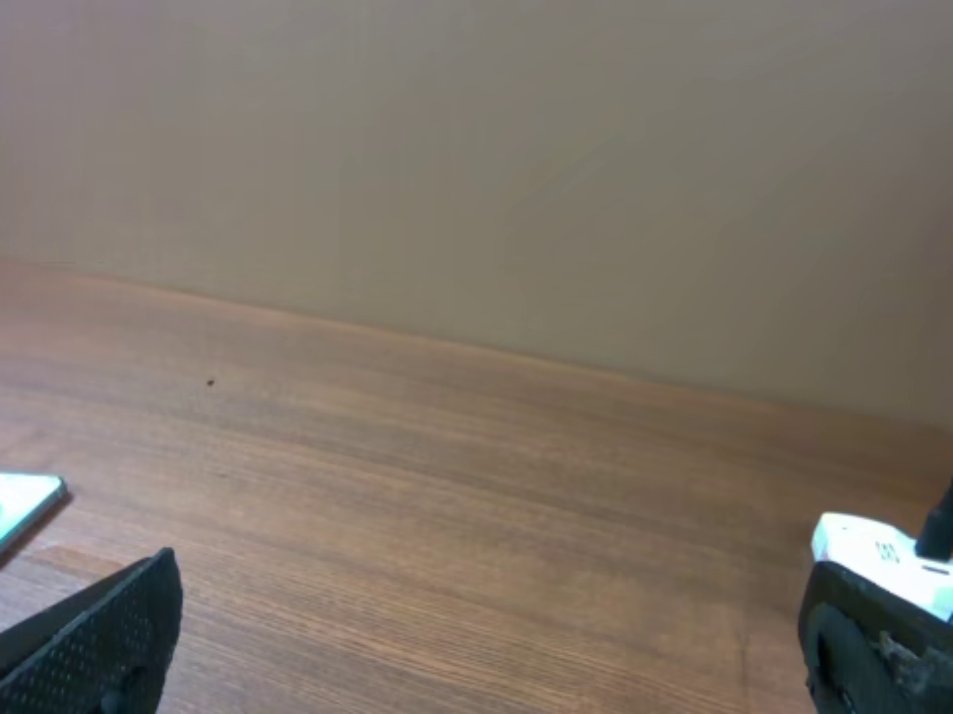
fingertip distance (the strip at pixel (906, 560)) - 30.9 centimetres
